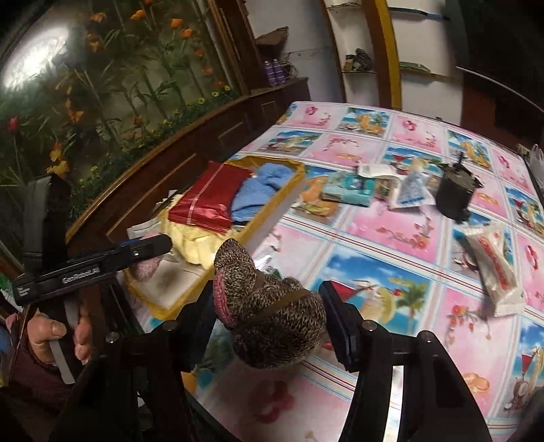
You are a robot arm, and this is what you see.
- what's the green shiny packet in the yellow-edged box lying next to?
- the shiny packet in the box is red, not green, and it's next to some folded blue fabric.
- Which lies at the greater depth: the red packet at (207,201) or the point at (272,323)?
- The red packet
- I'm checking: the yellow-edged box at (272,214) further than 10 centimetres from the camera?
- Yes
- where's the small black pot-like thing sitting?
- it's on the table, to the left of a clear and white plastic packet.
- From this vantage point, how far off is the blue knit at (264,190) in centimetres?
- Approx. 28.3 centimetres
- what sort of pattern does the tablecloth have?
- colourful squares with beach scenes and flowers
